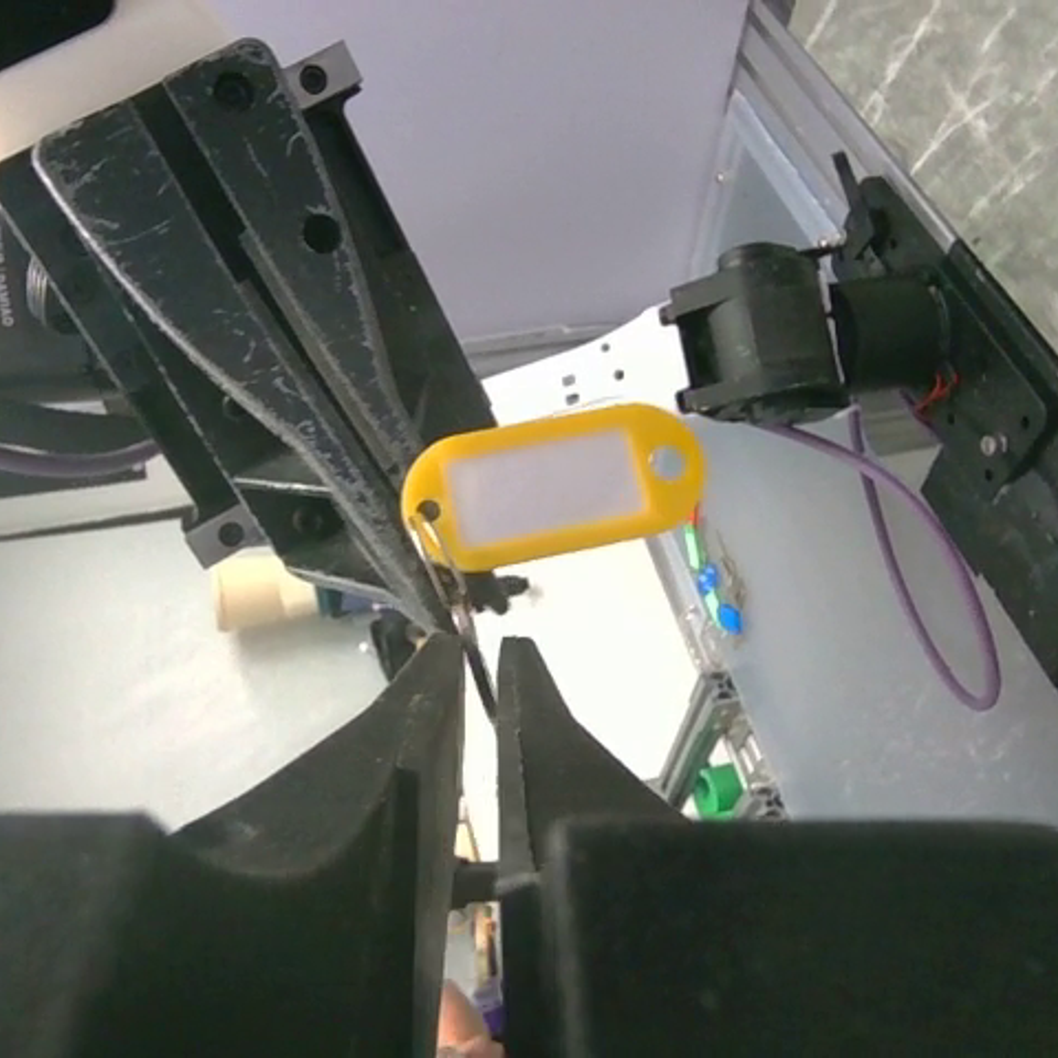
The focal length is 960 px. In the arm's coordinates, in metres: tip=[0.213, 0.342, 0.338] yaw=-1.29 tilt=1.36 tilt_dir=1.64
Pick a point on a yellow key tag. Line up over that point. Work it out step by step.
Yellow key tag: at (567, 483)
Where the gripper would land: right of the picture
Gap right in the picture ≈ -0.012 m
Gap up in the picture ≈ 0.019 m
Picture right, in the arm's axes = (cos(yaw), sin(yaw)) = (cos(-1.29), sin(-1.29)) = (0.277, -0.961)
Picture up, in the arm's axes = (-sin(yaw), cos(yaw)) = (0.961, 0.277)
Move = gap right * picture right + gap up * picture up = -0.012 * (0.277, -0.961) + 0.019 * (0.961, 0.277) = (0.015, 0.017) m
Target = tip + move = (0.213, 0.342) + (0.015, 0.017) = (0.228, 0.359) m
Length of the move = sqrt(0.015^2 + 0.017^2) = 0.023 m
Lined up before moving (within 0.02 m)? 0.023 >= 0.02, so no
